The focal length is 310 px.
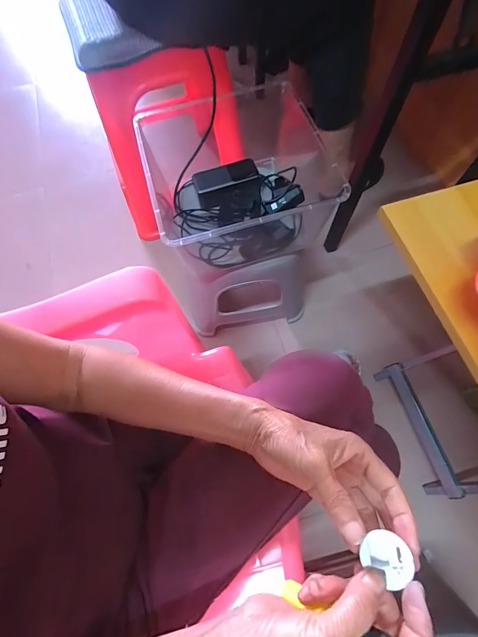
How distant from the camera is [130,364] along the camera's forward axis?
12.10 inches

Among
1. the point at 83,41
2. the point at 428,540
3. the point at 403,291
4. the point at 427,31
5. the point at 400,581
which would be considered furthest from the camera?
the point at 403,291

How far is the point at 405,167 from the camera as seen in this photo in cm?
98.1

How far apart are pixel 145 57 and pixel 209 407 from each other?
0.693 m

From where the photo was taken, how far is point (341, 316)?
917 millimetres

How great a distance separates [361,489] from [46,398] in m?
0.294

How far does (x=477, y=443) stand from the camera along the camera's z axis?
0.732m

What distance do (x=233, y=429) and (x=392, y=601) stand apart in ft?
0.521

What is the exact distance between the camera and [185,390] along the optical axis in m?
0.296

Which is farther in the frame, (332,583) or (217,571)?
(217,571)

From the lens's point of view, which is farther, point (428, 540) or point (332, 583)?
point (428, 540)

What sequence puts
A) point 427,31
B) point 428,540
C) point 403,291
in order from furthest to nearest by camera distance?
point 403,291, point 428,540, point 427,31

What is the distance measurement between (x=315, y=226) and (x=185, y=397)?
0.468 m

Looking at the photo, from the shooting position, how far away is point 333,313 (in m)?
0.919

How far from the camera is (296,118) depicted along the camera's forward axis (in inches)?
42.09

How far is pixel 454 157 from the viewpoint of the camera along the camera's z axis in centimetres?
94.8

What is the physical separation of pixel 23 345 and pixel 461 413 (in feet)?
2.978

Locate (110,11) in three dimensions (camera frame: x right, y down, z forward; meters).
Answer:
(-0.241, -0.578, 0.583)

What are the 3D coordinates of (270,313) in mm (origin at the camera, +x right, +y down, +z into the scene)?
(80, -13, 800)

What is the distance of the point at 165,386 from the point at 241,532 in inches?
6.34

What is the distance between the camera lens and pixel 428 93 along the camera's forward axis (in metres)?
0.784

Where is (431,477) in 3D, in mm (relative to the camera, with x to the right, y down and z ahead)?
(456, 377, 733)
